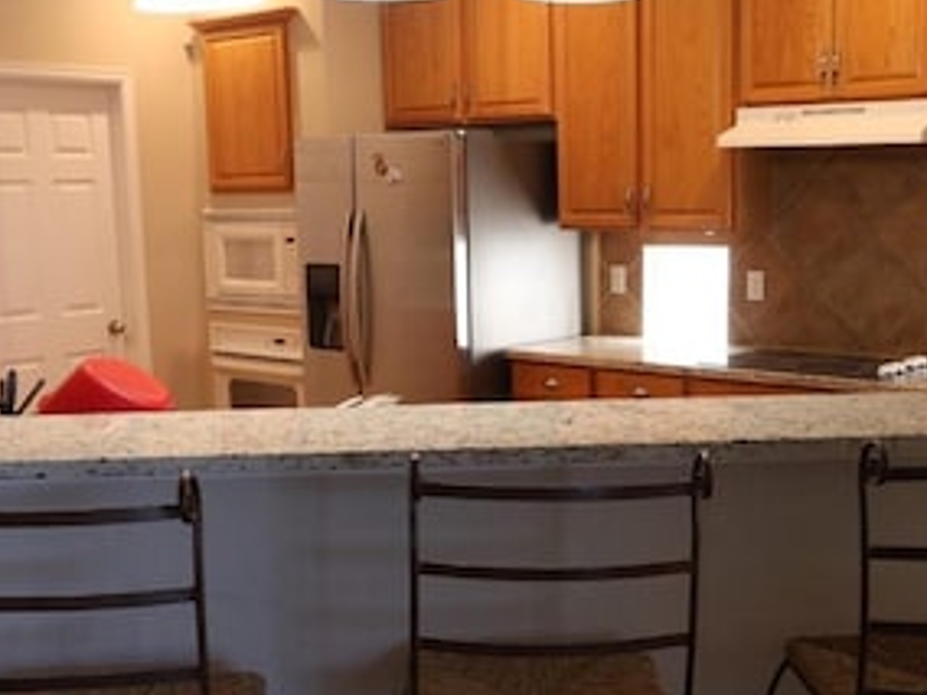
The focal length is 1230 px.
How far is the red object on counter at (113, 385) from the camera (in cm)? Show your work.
Edges: (37, 403), (172, 398)
Actual size ~ 30.2 cm
Size in the image = sqrt((172 - 37)**2 + (403 - 398)**2) = 135 px
Depth = focal length * actual size / size in the image = 1230 * 30.2 / 135 = 275.2 cm
